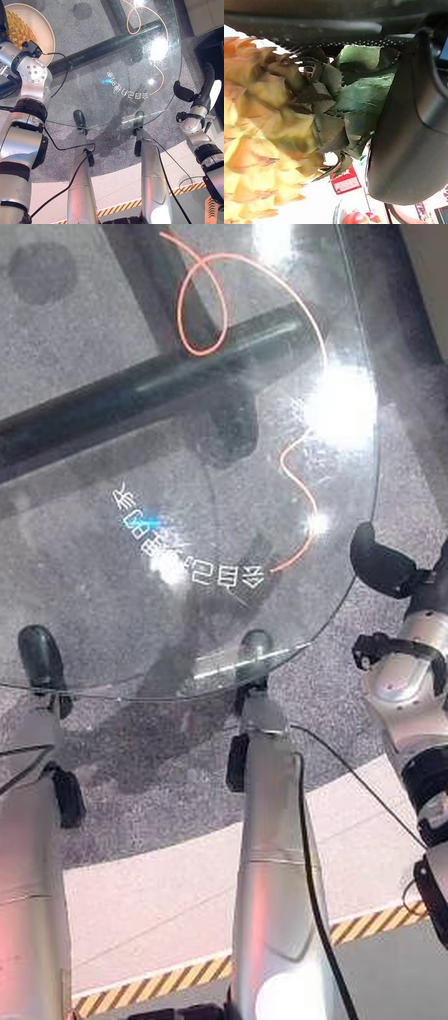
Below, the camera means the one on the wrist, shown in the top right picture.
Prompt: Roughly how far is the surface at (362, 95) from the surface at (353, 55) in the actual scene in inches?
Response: 0.6 in

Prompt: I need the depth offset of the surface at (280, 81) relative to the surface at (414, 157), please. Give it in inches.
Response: 0.9 in

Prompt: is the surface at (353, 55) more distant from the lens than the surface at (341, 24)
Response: Yes

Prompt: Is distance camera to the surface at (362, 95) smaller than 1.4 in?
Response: No

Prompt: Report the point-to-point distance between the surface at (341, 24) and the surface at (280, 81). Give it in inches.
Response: 1.6 in

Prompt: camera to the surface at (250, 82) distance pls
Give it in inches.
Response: 3.2 in

